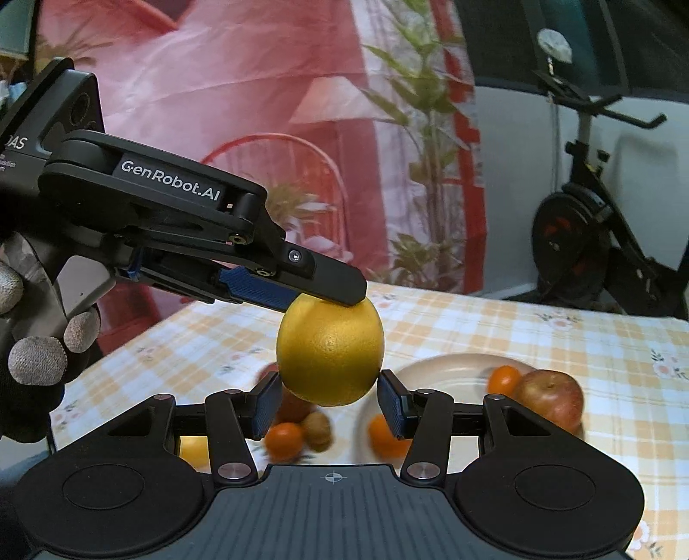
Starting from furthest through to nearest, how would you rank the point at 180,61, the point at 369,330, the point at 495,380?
1. the point at 180,61
2. the point at 495,380
3. the point at 369,330

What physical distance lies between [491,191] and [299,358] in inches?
58.52

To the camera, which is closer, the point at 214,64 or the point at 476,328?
the point at 476,328

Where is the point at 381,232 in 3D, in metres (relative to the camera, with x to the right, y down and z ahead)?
(0.141, -0.189, 0.866)

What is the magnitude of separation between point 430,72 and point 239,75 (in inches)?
20.98

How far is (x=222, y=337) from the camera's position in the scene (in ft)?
1.523

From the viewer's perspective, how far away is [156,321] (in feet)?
2.392

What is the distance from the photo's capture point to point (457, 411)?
3.41 inches

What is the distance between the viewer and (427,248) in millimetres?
924

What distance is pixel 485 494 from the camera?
1.83 inches

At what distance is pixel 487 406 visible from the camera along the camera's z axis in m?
0.081

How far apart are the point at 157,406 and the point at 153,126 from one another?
73.3 cm

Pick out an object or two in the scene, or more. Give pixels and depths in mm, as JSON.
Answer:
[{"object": "yellow fruit", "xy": [194, 452], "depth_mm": 225}, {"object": "red apple", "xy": [551, 399], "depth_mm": 184}, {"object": "white plate", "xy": [448, 371], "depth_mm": 299}, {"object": "brown kiwi", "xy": [318, 429], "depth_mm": 257}, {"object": "checked tablecloth", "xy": [581, 340], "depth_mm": 310}, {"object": "lemon", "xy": [330, 351], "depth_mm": 127}]

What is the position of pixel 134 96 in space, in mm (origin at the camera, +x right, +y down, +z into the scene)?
(-443, -464, 516)

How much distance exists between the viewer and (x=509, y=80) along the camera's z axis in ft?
3.724

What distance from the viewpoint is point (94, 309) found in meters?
0.119

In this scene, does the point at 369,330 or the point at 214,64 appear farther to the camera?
the point at 214,64

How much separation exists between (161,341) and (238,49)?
659 millimetres
